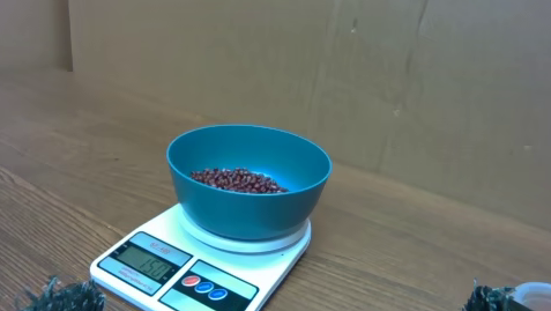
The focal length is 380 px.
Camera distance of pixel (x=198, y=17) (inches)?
Roughly 29.1in.
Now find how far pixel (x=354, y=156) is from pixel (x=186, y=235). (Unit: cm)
Looks like 36.7cm.
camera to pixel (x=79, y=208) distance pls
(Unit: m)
Estimated at 0.440m.
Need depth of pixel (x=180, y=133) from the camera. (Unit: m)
It's roughly 0.697m from the lens.
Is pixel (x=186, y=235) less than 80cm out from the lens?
yes
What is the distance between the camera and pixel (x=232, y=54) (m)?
The camera is 0.724m from pixel (x=232, y=54).
